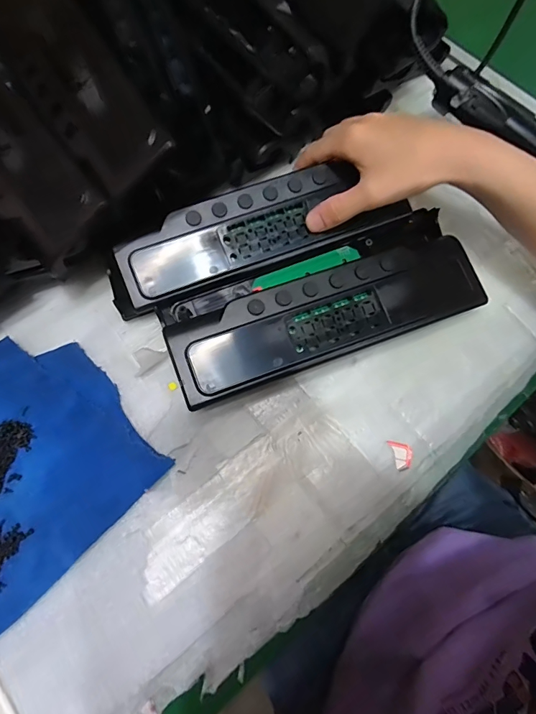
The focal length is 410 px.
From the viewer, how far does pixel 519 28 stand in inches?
41.79

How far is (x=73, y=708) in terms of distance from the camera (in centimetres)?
25.0

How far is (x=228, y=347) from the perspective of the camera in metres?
0.291

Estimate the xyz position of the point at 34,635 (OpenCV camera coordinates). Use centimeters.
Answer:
(-15.0, 17.9, 26.3)

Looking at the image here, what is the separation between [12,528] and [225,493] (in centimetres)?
14.5

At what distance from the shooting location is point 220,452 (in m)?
0.306

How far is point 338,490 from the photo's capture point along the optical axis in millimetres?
295

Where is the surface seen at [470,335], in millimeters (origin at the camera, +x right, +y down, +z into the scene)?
(166, -17, 335)

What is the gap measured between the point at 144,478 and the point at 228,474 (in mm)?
59

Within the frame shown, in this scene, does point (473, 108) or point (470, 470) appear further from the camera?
point (470, 470)

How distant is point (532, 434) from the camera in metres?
0.943

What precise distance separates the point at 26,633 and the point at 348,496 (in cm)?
22.9

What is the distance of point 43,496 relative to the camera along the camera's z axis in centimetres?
28.7

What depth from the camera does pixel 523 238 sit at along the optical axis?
0.307m

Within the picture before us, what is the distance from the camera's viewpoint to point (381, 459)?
0.998ft

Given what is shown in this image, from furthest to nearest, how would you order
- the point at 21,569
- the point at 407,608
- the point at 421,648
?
the point at 407,608 > the point at 421,648 > the point at 21,569

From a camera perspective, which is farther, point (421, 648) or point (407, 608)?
point (407, 608)

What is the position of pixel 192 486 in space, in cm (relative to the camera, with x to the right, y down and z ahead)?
(-5.4, 9.3, 29.4)

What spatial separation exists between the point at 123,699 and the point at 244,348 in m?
0.230

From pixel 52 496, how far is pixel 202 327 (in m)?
0.158

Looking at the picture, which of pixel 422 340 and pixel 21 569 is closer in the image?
pixel 21 569

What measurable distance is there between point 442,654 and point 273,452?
0.205 metres

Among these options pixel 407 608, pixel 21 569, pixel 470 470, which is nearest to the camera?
pixel 21 569
